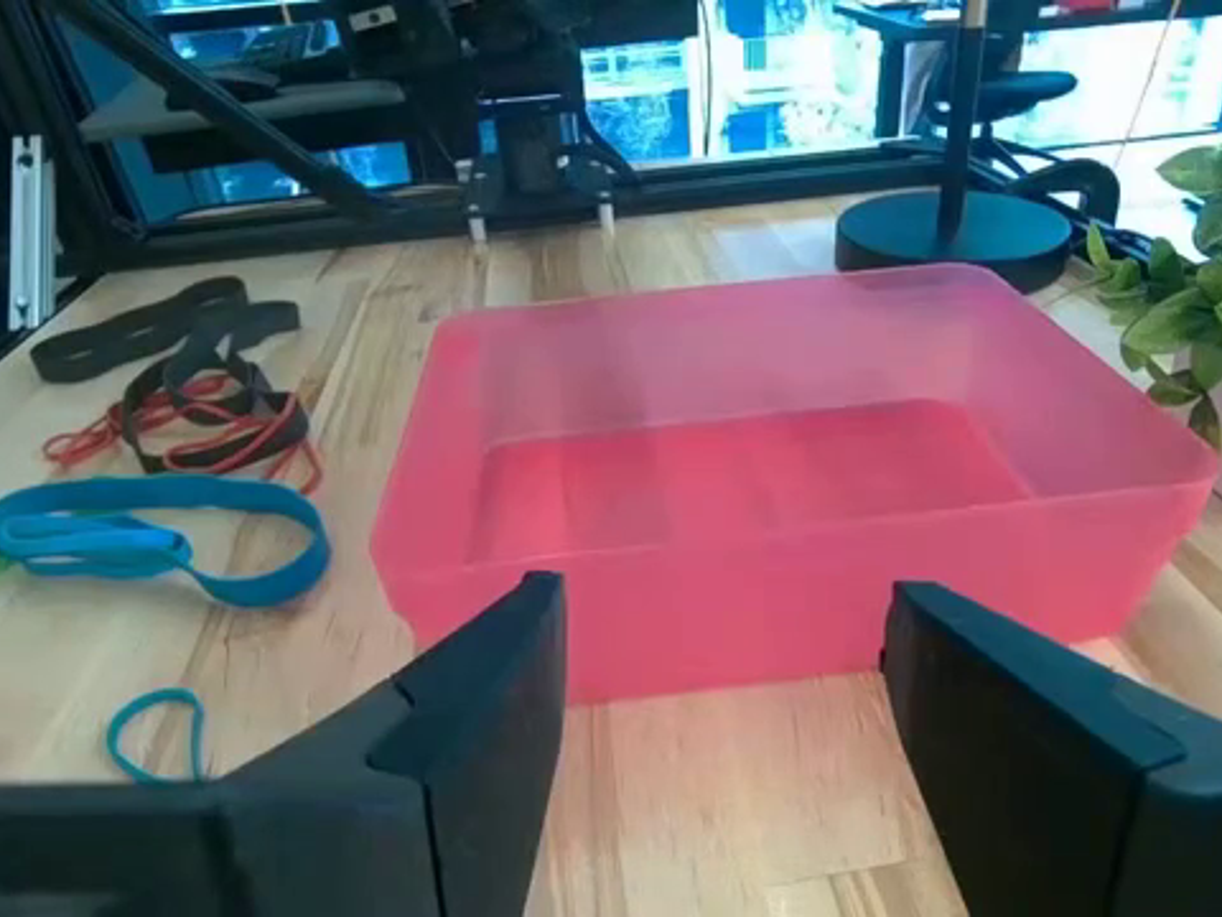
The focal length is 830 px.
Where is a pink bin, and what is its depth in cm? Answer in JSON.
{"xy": [747, 449], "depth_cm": 38.6}
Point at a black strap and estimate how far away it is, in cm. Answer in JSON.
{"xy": [77, 355], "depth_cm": 52.2}
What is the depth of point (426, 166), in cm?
104.9
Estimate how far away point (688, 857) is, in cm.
22.0
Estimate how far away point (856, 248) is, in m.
0.550
